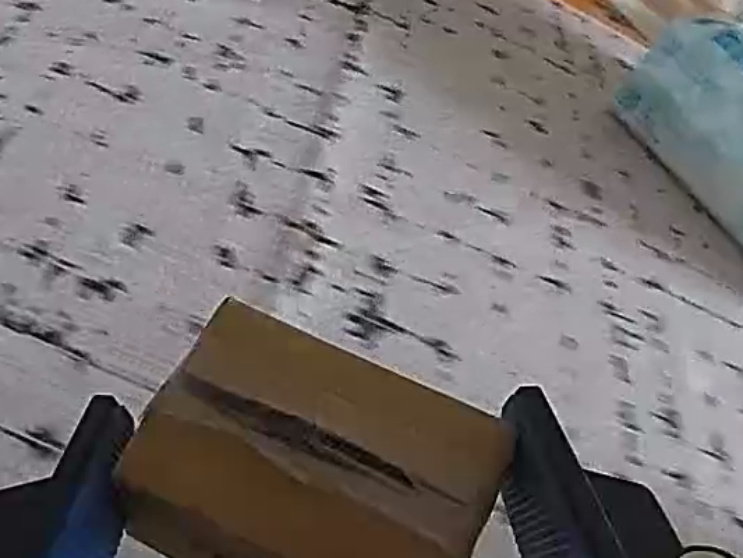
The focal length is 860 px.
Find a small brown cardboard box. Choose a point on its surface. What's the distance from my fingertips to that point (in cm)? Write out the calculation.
Where the fingertips would meet: at (308, 420), depth ≈ 13.1 cm
Small brown cardboard box: at (312, 488), depth ≈ 9.9 cm
Forward = object depth - fingertip depth = 9.9 - 13.1 = -3.2 cm
Right of the fingertips ≈ 0.1 cm
Down from the fingertips ≈ 0.0 cm
Total distance = √(forward² + right² + down²) = √((-3.2)² + 0.1² + 0.0²) = 3.2 cm
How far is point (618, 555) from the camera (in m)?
0.077
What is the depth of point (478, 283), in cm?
24.4
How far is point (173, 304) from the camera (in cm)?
19.4
